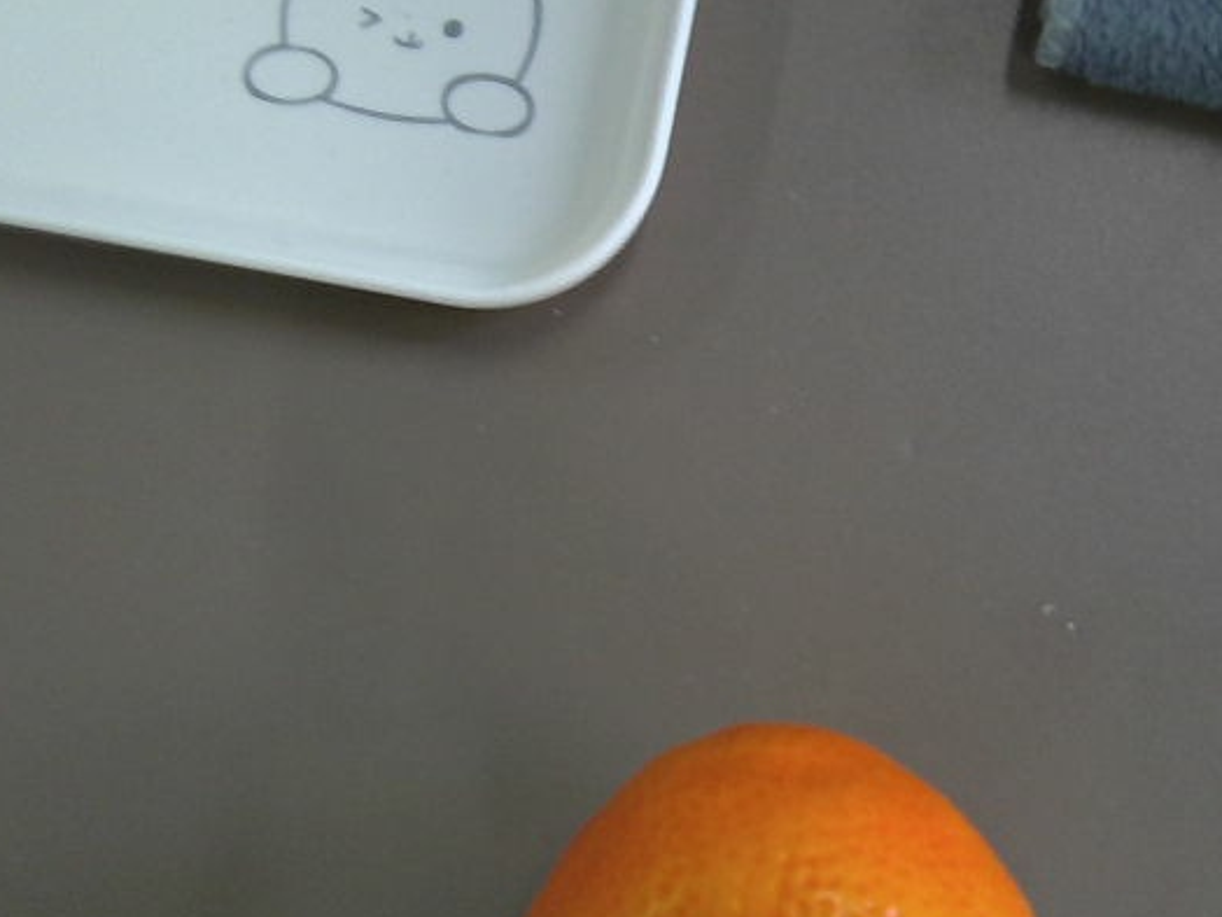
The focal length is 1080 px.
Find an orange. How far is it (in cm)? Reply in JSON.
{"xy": [782, 892], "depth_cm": 13.1}
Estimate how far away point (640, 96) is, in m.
0.206
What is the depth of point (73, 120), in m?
0.223
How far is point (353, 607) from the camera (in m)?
0.210
